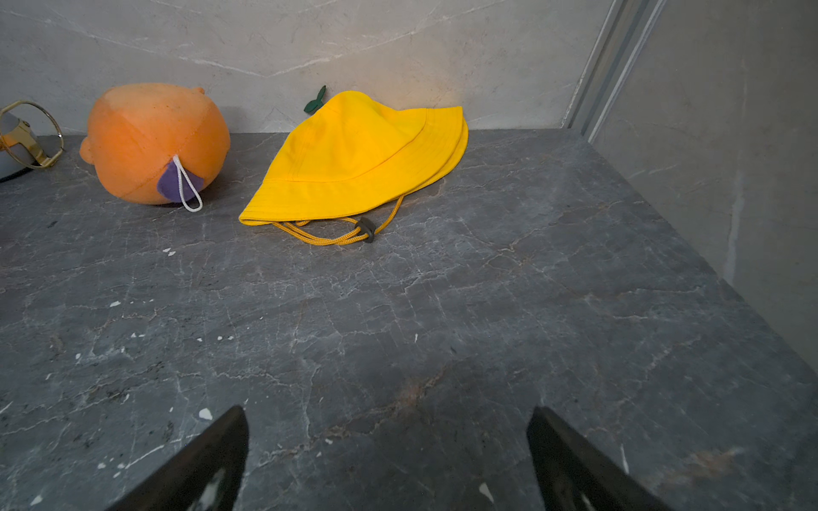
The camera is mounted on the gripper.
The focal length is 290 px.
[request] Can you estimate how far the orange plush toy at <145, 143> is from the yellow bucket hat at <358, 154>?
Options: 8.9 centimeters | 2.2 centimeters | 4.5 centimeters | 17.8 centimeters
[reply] 17.8 centimeters
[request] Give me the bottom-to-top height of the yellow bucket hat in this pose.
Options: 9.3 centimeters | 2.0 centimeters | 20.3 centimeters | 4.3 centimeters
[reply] 4.3 centimeters
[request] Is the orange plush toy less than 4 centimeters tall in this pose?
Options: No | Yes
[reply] No
